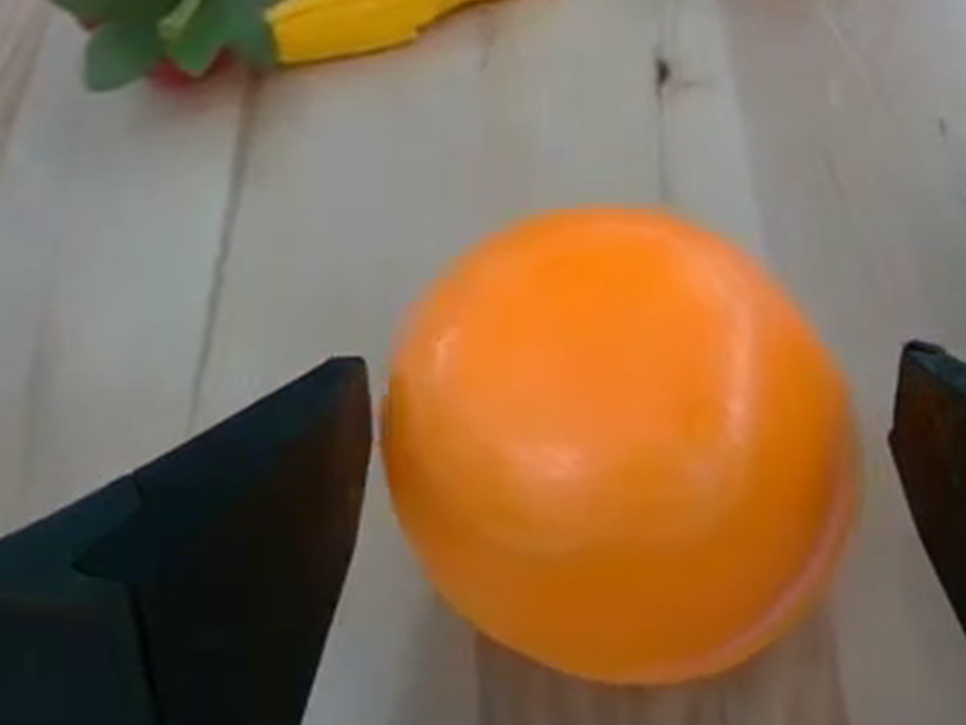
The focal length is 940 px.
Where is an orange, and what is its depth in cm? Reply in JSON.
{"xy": [622, 433], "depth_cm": 8.9}
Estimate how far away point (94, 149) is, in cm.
17.1
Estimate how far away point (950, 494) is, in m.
0.092
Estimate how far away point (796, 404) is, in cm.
9.5
